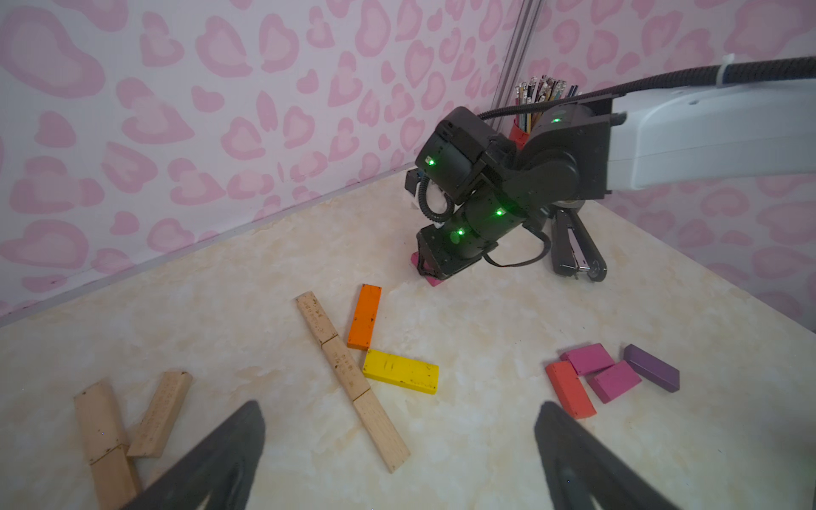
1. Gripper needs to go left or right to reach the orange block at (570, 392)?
right
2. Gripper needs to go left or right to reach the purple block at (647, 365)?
right
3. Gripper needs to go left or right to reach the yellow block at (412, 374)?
right
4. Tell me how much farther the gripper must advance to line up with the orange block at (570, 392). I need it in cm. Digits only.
17.5
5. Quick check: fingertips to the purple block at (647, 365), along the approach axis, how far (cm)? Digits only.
21.1
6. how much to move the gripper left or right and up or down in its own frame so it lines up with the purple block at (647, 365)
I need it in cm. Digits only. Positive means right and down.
32.9, 20.7
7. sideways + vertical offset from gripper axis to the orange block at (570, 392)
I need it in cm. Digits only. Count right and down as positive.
20.9, 20.9
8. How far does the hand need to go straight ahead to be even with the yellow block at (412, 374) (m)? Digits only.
0.181
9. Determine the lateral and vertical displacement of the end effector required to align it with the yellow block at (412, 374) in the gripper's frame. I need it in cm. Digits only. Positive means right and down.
1.6, 18.7
